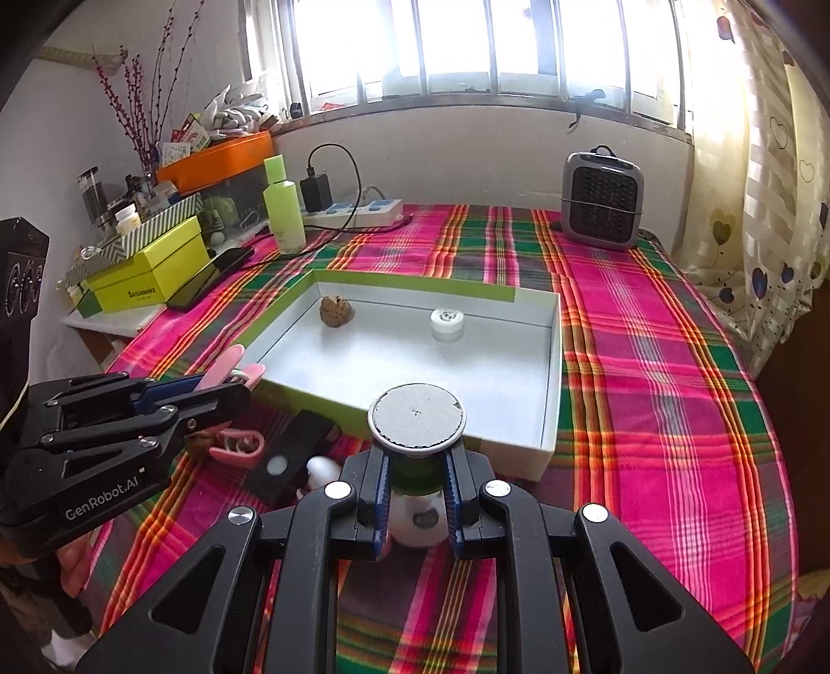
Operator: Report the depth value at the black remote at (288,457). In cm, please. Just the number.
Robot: 16.9
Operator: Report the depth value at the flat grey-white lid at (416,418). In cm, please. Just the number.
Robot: 10.7
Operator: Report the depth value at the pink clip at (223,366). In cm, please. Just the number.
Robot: 14.3
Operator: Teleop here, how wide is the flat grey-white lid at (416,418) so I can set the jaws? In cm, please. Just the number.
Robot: 3.4
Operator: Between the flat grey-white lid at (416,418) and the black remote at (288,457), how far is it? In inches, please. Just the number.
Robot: 4.1
